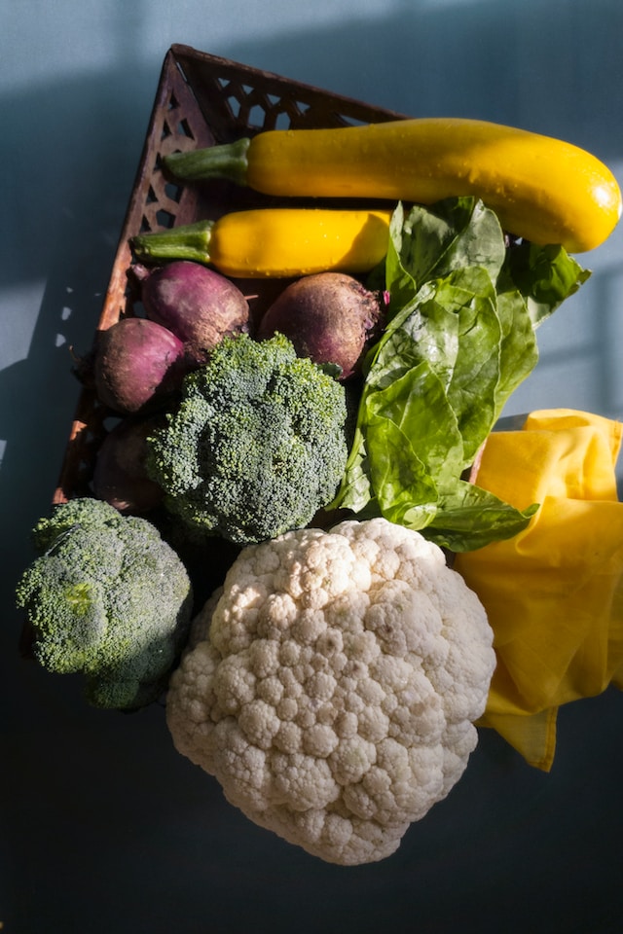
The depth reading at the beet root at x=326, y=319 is 0.53 m.
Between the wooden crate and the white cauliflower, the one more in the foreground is the white cauliflower.
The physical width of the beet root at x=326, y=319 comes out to 0.06 m.
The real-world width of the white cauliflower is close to 0.17 m.
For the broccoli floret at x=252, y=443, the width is 0.11 m.
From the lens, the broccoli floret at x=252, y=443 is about 0.50 m away.
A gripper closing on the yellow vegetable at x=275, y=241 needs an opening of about 0.04 m.
